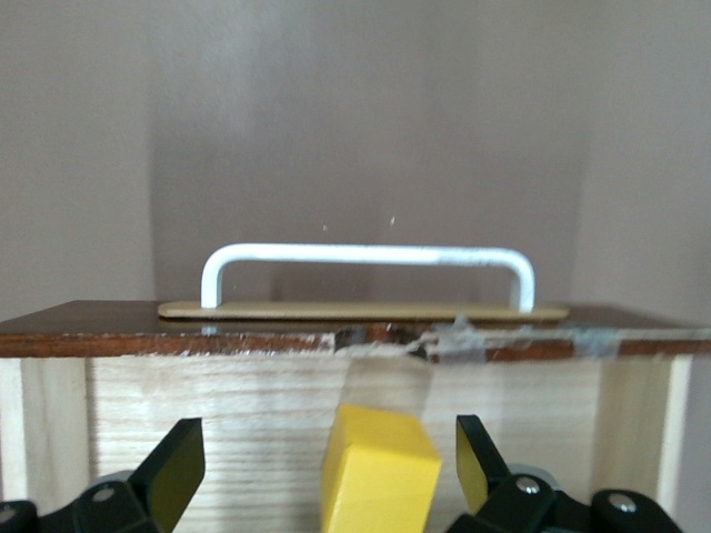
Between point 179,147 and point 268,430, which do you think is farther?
point 179,147

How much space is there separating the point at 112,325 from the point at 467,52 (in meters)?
0.306

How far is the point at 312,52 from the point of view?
0.316m

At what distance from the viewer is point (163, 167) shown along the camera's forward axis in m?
0.319

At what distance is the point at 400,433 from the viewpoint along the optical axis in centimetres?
22.5

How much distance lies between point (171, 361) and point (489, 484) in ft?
0.597

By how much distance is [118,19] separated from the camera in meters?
0.298

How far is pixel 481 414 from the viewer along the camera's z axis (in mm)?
257

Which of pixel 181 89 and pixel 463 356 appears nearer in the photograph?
pixel 463 356

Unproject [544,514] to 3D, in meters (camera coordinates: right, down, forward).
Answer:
(0.042, 0.055, 0.095)

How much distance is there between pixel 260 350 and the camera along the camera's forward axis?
0.169 metres

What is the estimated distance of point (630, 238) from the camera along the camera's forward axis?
0.373m

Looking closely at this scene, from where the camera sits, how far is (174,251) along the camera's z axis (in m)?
0.331

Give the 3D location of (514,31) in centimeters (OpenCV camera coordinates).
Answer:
(12.1, -18.3, 33.0)

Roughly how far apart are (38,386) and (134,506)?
0.420 ft

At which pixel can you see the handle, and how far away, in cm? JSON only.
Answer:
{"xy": [368, 254], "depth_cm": 20.6}

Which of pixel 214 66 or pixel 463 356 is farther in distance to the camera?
pixel 214 66

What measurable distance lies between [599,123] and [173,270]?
36.3cm
